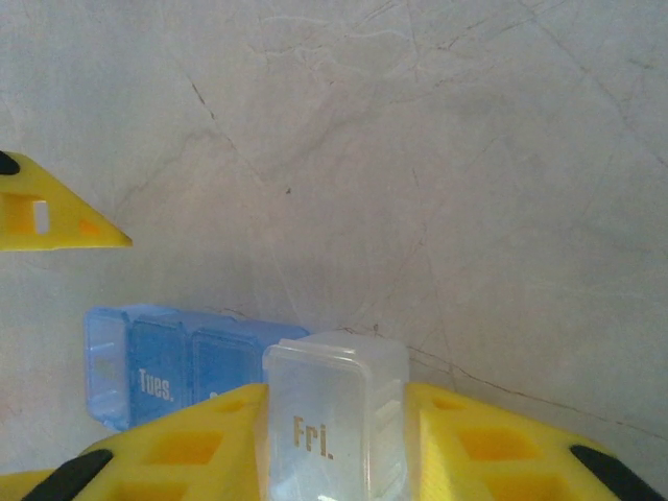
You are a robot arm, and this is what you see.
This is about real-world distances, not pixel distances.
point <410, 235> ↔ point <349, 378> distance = 4 centimeters
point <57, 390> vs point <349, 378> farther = point <57, 390>
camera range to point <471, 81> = 9 centimeters
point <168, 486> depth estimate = 6 centimeters
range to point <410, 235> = 10 centimeters
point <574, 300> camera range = 8 centimeters
